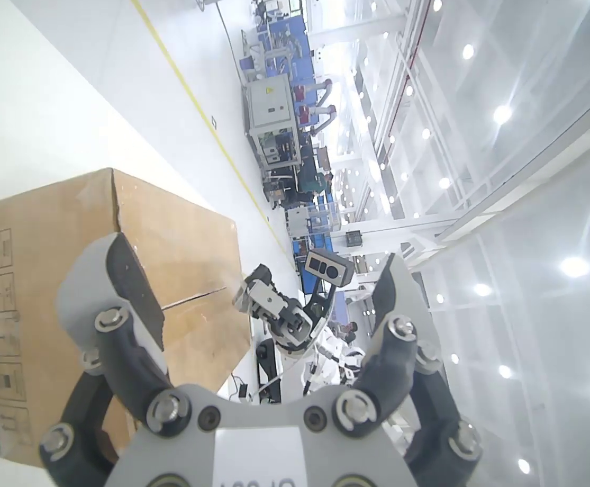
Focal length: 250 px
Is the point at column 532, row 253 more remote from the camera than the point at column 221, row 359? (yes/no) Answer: yes
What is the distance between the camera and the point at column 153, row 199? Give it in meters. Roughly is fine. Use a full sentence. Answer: Seen from the camera, the point at column 153, row 199 lies at a depth of 0.2 metres.
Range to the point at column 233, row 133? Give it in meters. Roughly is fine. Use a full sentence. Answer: From where the picture was taken, the point at column 233, row 133 is about 3.5 metres away.
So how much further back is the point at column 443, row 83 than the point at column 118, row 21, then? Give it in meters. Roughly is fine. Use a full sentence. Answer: The additional distance from the camera to the point at column 443, row 83, beyond the point at column 118, row 21, is 3.7 metres.
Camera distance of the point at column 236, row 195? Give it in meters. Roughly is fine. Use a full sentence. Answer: The distance between the lens and the point at column 236, row 195 is 3.4 metres.
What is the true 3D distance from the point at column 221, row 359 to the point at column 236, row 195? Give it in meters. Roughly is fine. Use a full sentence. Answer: In the real scene, the point at column 221, row 359 and the point at column 236, row 195 are separated by 3.2 metres, point to point.
